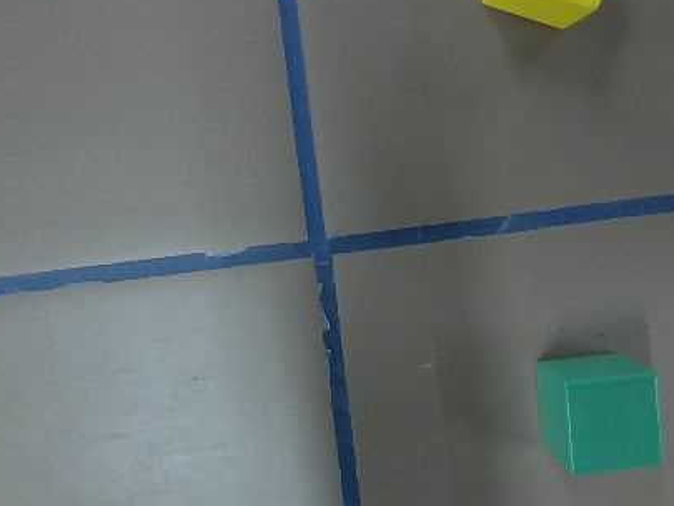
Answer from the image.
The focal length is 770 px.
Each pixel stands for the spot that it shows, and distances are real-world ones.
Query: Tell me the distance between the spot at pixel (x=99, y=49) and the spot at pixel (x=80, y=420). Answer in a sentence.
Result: From the spot at pixel (x=99, y=49) to the spot at pixel (x=80, y=420) it is 206 millimetres.
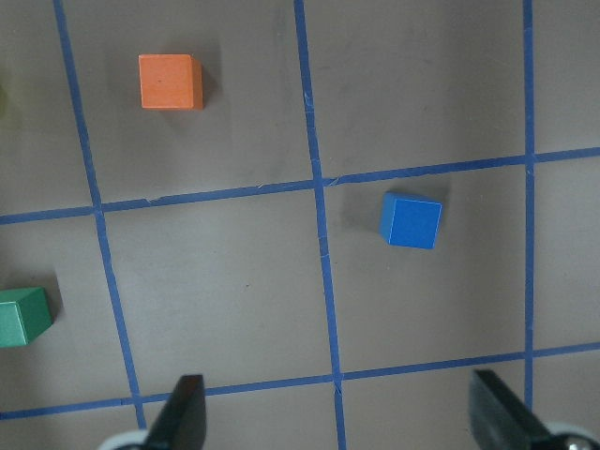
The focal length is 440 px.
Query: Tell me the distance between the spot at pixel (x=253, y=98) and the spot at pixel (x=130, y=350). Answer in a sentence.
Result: From the spot at pixel (x=253, y=98) to the spot at pixel (x=130, y=350) it is 329 millimetres.
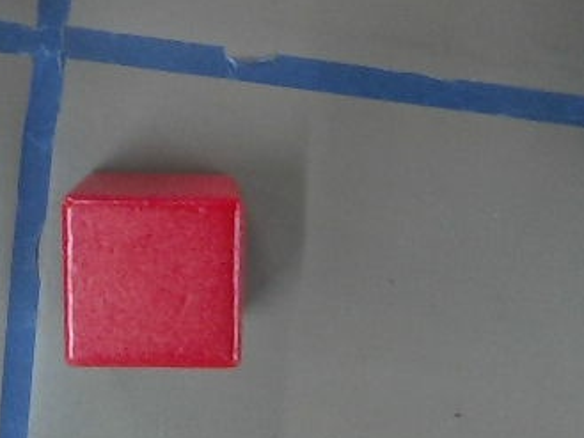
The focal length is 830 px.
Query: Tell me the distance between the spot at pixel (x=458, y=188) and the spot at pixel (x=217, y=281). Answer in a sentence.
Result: From the spot at pixel (x=458, y=188) to the spot at pixel (x=217, y=281) it is 97 millimetres.
